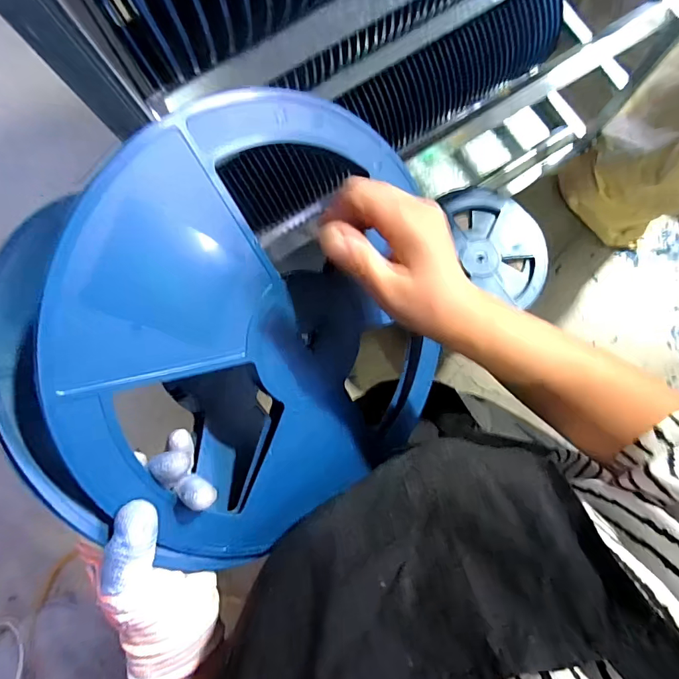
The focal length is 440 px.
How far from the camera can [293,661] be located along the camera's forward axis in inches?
8.92

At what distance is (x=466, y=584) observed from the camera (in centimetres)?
22.6

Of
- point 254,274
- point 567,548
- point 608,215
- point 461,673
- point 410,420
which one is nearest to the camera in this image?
point 461,673

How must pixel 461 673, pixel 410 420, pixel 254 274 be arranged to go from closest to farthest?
pixel 461 673
pixel 254 274
pixel 410 420

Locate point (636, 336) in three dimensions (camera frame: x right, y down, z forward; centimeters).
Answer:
(85.9, -0.8, 123.3)

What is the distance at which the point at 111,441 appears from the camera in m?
0.255

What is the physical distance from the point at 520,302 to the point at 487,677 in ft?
3.069

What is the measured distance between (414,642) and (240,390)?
21.9 centimetres

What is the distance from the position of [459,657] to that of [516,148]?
1277mm

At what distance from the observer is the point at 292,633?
240 millimetres

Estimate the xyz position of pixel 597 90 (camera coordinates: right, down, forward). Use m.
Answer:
(0.619, -0.595, 1.021)

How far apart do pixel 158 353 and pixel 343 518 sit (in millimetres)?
155

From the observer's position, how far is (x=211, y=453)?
1.149 feet

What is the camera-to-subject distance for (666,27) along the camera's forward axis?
2.676 ft

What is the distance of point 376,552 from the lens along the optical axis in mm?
261

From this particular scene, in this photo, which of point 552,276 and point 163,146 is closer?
point 163,146

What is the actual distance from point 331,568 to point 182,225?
0.708ft

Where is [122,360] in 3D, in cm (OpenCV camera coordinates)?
(-11.7, 1.1, 24.8)

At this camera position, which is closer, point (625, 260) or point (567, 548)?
point (567, 548)

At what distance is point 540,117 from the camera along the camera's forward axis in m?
1.168

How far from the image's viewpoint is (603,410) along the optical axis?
0.298 m

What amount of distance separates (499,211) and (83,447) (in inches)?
40.02

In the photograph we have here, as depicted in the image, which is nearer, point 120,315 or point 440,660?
point 440,660
